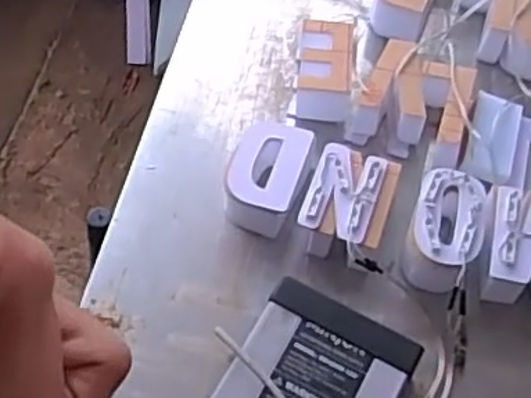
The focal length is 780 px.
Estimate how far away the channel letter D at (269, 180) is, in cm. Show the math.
Opposite edges: (283, 123), (247, 231)
True span ≈ 9.2 cm
Span in pixels = √((283 − 247)² + (231 − 123)²) = 114 px
Depth = focal length × true span / span in pixels = 780 × 9.2 / 114 = 62.9 cm
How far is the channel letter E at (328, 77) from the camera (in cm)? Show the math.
Opposite edges: (327, 20), (322, 123)
True span ≈ 9.3 cm
Span in pixels = √((327 − 322)² + (123 − 20)²) = 103 px
Depth = focal length × true span / span in pixels = 780 × 9.3 / 103 = 70.4 cm
